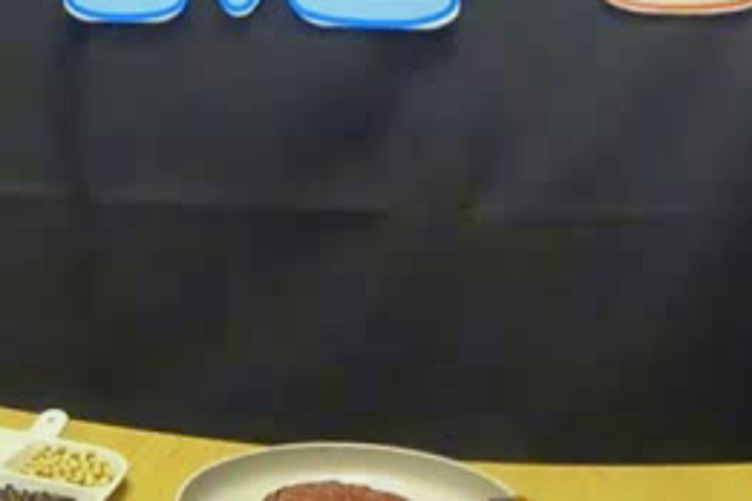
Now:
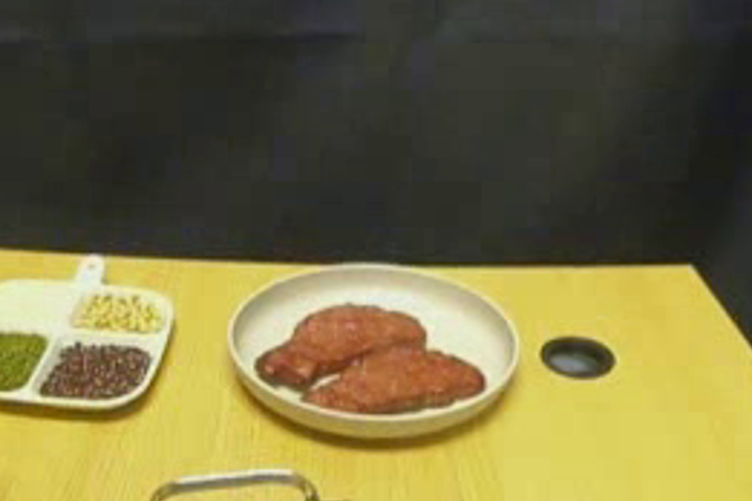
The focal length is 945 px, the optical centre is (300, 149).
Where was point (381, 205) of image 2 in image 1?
[405, 399]
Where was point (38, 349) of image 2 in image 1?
out of view
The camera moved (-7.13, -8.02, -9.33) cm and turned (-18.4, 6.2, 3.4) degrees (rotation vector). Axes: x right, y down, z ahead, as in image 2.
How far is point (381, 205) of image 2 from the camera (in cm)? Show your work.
Same point in image 1: (405, 399)
Lens distortion: too large to triangulate
Estimated depth: about 92.8 cm
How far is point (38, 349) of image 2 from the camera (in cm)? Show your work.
Same point in image 1: out of view, so can't triangulate
Estimated depth: about 63.0 cm
